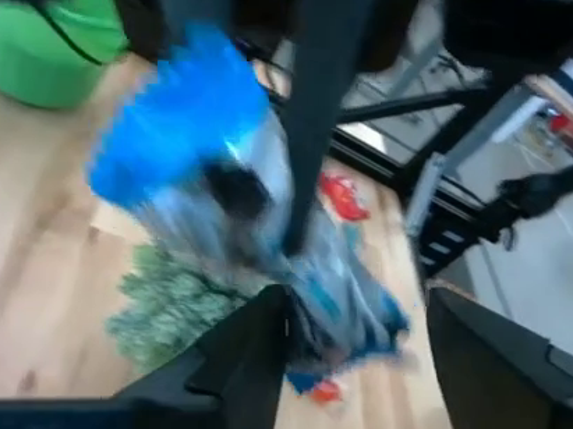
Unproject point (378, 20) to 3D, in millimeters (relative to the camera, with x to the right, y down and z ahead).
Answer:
(23, -48, 111)

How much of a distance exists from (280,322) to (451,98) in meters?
0.694

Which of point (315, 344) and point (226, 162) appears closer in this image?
point (226, 162)

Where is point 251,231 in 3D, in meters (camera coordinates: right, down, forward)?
(-0.006, 0.003, 0.074)

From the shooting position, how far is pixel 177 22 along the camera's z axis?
0.084m

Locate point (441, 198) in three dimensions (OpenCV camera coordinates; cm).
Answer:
(30.6, -3.1, 87.4)

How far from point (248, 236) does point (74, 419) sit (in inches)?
1.67

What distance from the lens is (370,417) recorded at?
46.3 centimetres

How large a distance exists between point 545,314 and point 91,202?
318.0cm

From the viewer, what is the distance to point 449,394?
0.296 feet

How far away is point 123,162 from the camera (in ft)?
0.227

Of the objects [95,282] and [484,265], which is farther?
[484,265]

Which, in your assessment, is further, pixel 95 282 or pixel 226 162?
pixel 95 282

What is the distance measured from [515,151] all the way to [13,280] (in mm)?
5265

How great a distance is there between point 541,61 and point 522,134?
593.5 cm

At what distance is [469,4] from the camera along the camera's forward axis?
0.137 m

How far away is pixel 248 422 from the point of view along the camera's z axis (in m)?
0.071

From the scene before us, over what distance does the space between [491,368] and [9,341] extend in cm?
35.8

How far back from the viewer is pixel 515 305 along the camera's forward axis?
2.731 meters

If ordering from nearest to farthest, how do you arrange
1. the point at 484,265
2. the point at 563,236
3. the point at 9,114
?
the point at 9,114
the point at 484,265
the point at 563,236

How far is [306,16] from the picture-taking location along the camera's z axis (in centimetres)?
8.3

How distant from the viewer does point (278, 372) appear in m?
0.091

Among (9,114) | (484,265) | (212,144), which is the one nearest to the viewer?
(212,144)
